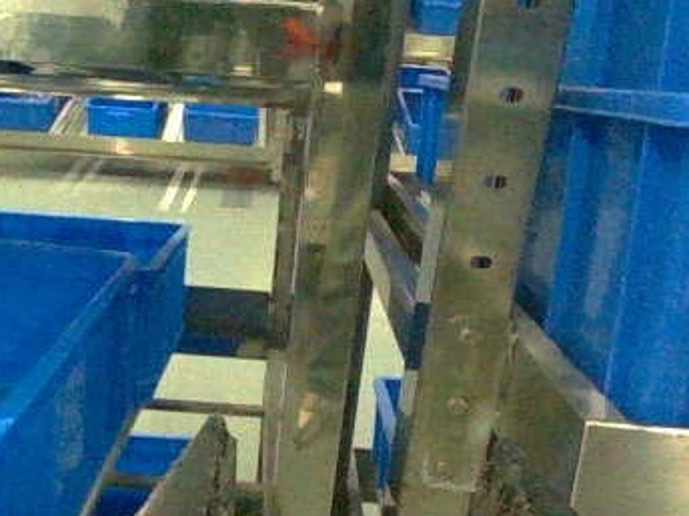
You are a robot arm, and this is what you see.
**I'd like the distance from the camera to the surface at (49, 429). Tell me briefly.**
It's 0.509 m away.

**From where this photo was taken, how far away is the shelf @ (471, 173)? Tell me briefly.**
0.474 m, roughly.

**Depth reading at the surface at (681, 351)? Tell me briefly.**
That's 0.399 m.

